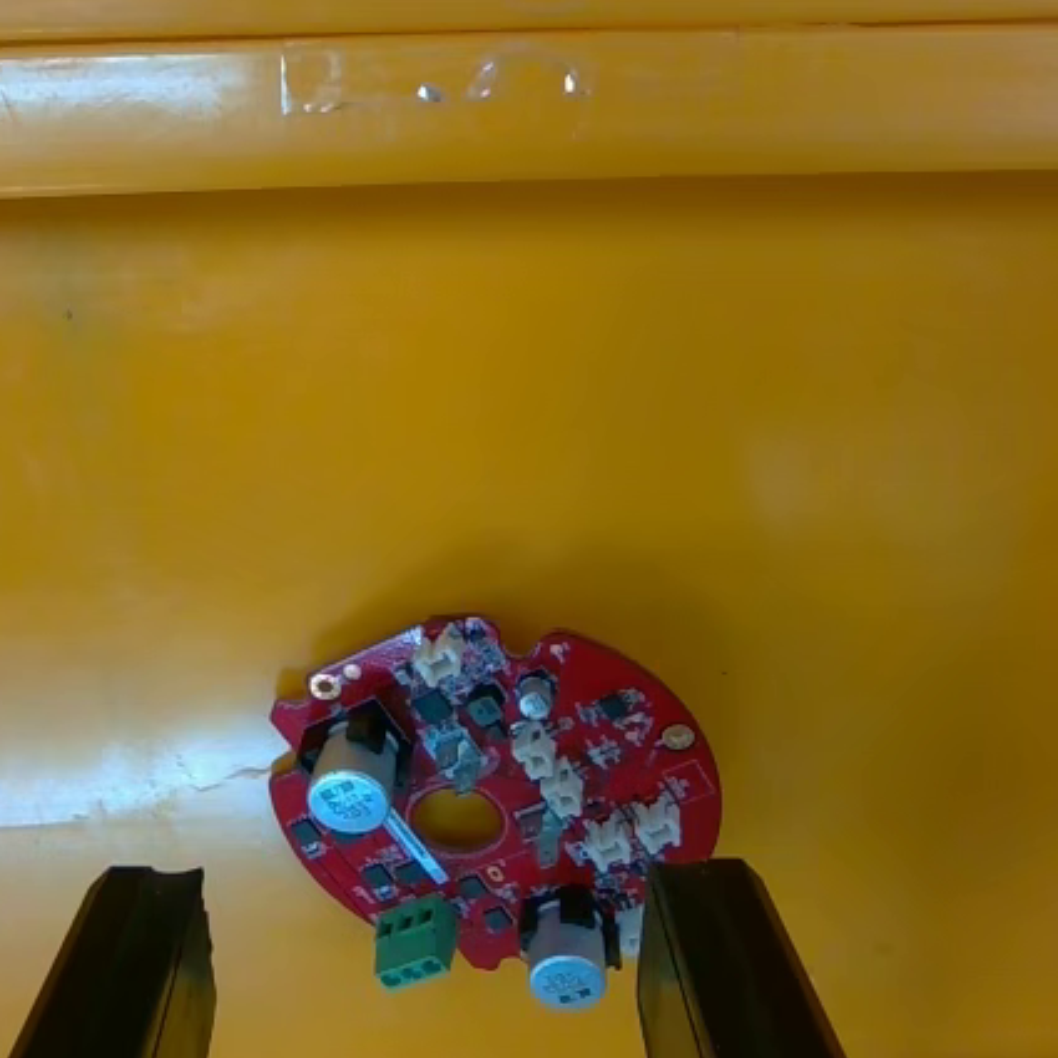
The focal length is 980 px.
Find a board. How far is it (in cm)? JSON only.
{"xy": [501, 810], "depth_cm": 20.0}
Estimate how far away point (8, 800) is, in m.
0.21
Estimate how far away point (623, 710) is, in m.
0.18
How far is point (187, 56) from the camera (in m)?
0.10
